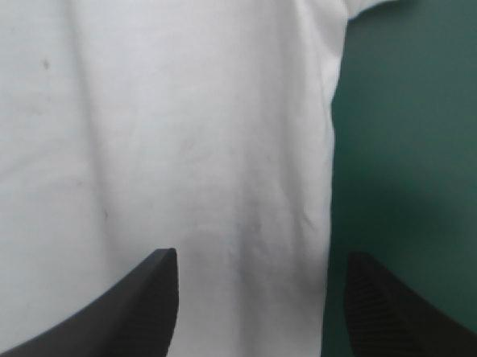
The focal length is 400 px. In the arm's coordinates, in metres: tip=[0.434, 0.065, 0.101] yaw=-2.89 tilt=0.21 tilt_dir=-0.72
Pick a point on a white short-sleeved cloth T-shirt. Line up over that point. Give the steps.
White short-sleeved cloth T-shirt: at (165, 124)
Going straight down, the gripper lands at: (266, 258)
Error right in the image ~ -0.035 m
Error up in the image ~ 0.046 m
Image right, in the arm's axes = (cos(yaw), sin(yaw)) = (cos(-2.89), sin(-2.89)) = (-0.969, -0.249)
Image up, in the arm's axes = (-sin(yaw), cos(yaw)) = (0.249, -0.969)
Move = error right * image right + error up * image up = -0.035 * (-0.969, -0.249) + 0.046 * (0.249, -0.969) = (0.045, -0.036) m
Target = tip + move = (0.434, 0.065) + (0.045, -0.036) = (0.479, 0.029) m
Length of the move = sqrt(0.045**2 + (-0.036)**2) = 0.058 m
Lined up to begin with (within 0.02 m)? 0.058 >= 0.02, so no
